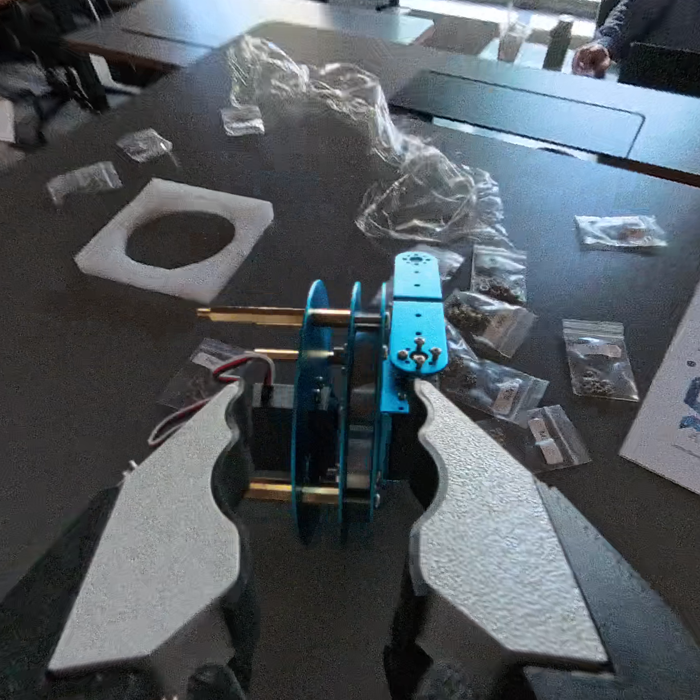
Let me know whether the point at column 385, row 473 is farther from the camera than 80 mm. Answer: yes
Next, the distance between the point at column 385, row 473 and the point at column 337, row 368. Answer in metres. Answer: 0.123 m
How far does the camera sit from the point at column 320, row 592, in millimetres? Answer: 211 mm
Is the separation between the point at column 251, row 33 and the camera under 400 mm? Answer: no
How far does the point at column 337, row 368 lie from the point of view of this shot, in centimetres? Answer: 28.8 cm
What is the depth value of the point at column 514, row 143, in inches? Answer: 19.7 in
